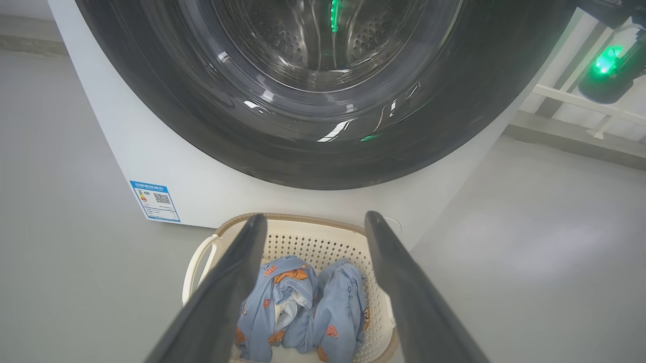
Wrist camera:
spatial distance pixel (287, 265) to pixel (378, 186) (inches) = 7.7
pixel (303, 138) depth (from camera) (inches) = 13.2
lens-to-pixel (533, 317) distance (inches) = 20.1
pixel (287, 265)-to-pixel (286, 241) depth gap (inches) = 3.1
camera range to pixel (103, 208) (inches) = 20.8
